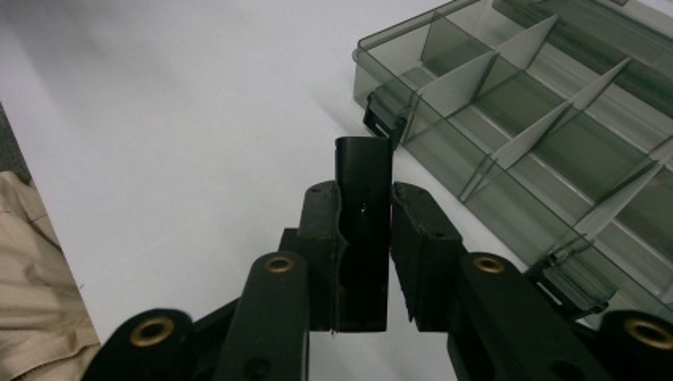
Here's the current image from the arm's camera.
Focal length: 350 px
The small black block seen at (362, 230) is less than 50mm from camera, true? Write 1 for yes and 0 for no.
0

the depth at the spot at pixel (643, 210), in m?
0.174m

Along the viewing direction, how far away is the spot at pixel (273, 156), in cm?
19.8cm

